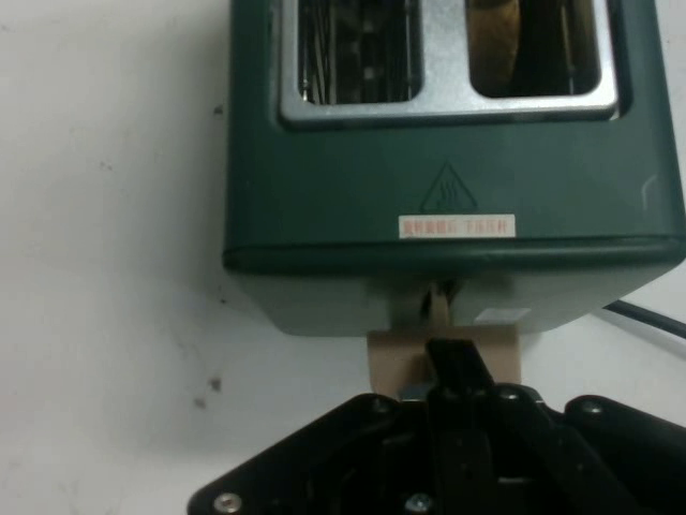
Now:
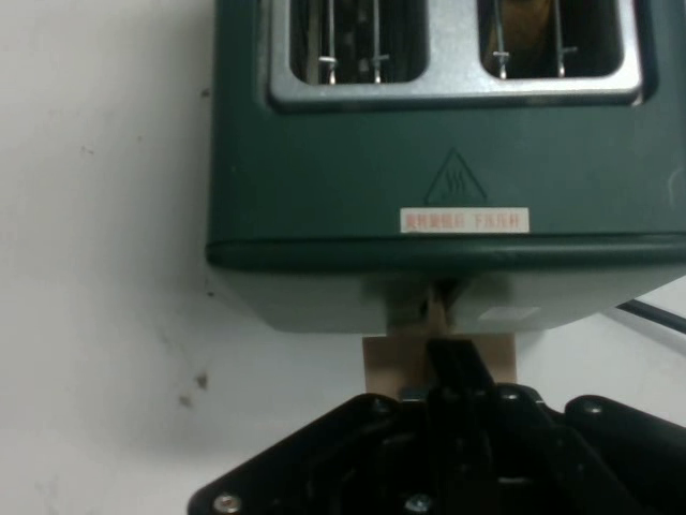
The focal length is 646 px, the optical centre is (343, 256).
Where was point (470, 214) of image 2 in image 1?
[461, 220]
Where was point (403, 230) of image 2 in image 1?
[401, 235]
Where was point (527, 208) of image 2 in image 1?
[514, 214]
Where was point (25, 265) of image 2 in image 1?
[47, 275]
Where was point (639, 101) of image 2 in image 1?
[616, 116]
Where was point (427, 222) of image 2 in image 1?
[423, 228]
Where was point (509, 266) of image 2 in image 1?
[498, 267]
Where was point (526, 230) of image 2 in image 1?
[513, 234]
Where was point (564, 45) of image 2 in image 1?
[546, 67]
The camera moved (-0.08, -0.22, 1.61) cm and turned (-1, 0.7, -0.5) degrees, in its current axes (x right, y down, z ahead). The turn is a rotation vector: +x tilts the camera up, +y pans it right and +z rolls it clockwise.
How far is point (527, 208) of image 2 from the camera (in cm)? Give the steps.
Same point in image 1: (514, 214)
Lens distortion: small
Corrected for the turn = (514, 214) rotated by (1, -0.7, 0.5) degrees = (506, 204)
Disparity in x = 506 - 527 = -21 px
Pixels from centre = 506 - 343 = 163 px
Depth = (focal length * move right - pixels from centre * move ahead) / disparity = (646 * (-0.08) - 163 * 1.61) / (-21) = (-51.68 - 262.43) / (-21) = -314.11 / (-21) = 15.0 cm
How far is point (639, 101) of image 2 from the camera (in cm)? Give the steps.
Same point in image 1: (616, 116)
Lens distortion: small
Corrected for the turn = (616, 116) rotated by (1, -0.7, 0.5) degrees = (609, 107)
Disparity in x = 609 - 639 = -30 px
Pixels from centre = 609 - 343 = 266 px
Depth = (focal length * move right - pixels from centre * move ahead) / disparity = (646 * (-0.08) - 266 * 1.61) / (-30) = (-51.68 - 428.26) / (-30) = -479.94 / (-30) = 16.0 cm
